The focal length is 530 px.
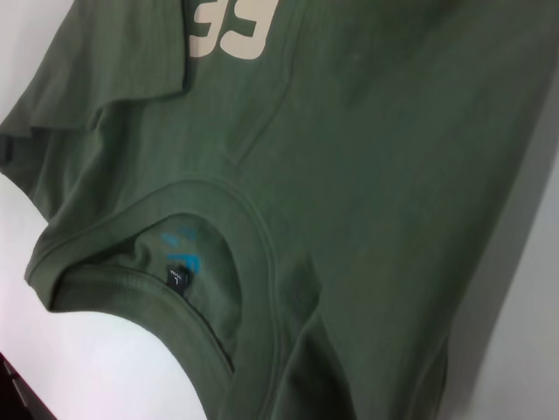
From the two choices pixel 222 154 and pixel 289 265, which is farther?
pixel 222 154

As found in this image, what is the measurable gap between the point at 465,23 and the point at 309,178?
0.093 metres

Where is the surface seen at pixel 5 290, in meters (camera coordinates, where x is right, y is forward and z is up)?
(-0.234, 0.448, -0.065)

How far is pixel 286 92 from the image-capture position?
0.272 metres

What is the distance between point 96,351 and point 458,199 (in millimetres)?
260

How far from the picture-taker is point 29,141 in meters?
0.419

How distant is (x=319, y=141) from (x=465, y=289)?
0.101 metres

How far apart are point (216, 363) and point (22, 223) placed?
0.270 m

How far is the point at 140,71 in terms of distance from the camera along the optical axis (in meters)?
0.341

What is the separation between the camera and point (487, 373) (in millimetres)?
185

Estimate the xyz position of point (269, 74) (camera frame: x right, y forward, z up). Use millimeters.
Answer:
(-8, 282, 73)

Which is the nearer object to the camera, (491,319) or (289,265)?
(491,319)

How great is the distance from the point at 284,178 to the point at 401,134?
2.58 inches

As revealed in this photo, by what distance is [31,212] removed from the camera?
1.457 feet

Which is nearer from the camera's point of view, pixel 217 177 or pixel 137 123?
pixel 217 177

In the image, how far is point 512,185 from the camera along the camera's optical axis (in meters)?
0.189

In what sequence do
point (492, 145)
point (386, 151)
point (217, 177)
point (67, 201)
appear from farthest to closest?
point (67, 201), point (217, 177), point (386, 151), point (492, 145)

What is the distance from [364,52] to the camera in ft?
0.799

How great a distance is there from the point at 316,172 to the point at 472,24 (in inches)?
3.54

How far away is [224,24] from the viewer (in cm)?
31.3

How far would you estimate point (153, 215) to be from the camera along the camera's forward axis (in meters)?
0.321

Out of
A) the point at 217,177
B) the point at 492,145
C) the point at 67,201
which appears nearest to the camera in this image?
the point at 492,145

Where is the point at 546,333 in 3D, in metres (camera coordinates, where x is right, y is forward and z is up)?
(0.086, 0.176, -0.040)
